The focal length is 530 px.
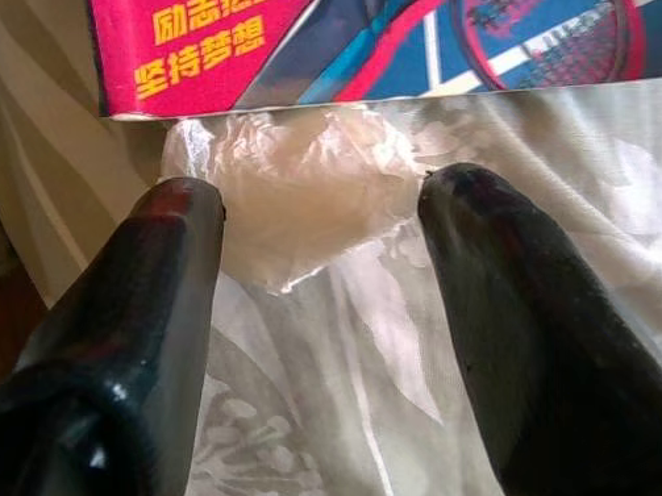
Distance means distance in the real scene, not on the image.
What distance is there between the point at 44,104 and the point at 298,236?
73 mm

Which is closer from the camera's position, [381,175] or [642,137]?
[381,175]

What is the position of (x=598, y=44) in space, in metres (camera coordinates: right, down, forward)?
(0.062, -0.048, 0.122)

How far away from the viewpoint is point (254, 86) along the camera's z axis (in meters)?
0.110

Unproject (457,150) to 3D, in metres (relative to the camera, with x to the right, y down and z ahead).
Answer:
(0.031, -0.024, 0.129)

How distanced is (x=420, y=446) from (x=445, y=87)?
0.315 ft

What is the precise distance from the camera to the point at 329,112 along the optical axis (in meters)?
0.113

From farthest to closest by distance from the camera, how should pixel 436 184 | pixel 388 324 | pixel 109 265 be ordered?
pixel 388 324 → pixel 436 184 → pixel 109 265

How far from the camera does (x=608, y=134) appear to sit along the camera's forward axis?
0.443ft

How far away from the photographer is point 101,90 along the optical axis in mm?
106

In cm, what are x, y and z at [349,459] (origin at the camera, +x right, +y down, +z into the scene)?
(0.5, 5.9, 14.9)

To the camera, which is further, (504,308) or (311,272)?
(311,272)

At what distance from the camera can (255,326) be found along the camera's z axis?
13.4cm

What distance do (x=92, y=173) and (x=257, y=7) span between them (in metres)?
0.060

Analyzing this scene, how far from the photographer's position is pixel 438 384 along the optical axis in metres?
0.144

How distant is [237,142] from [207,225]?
26mm

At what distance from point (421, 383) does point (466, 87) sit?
0.253 ft

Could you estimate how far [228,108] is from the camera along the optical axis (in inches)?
4.39

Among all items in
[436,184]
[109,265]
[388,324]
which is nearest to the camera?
[109,265]

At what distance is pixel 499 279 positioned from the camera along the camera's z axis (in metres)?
0.069

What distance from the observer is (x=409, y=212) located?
0.375 feet

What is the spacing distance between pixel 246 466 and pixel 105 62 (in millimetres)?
117
